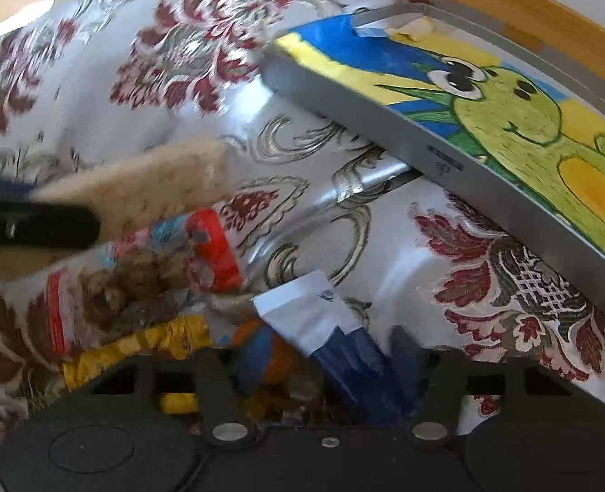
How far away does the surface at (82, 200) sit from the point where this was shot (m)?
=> 0.113 meters
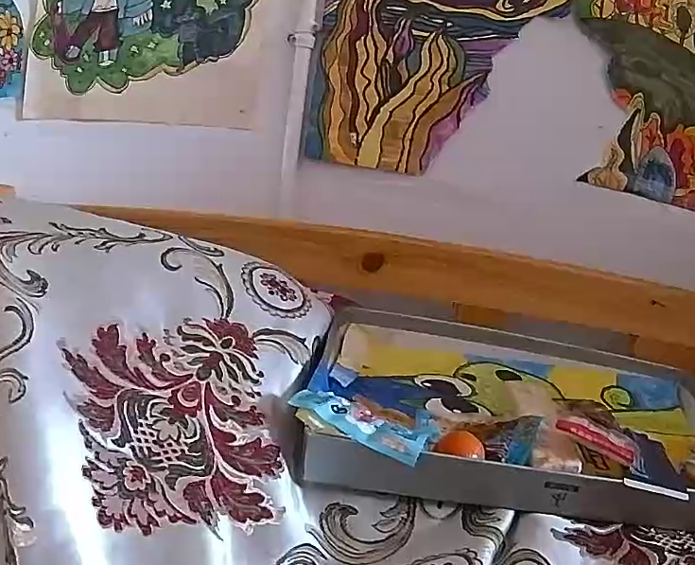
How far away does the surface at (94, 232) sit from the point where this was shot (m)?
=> 0.528 meters
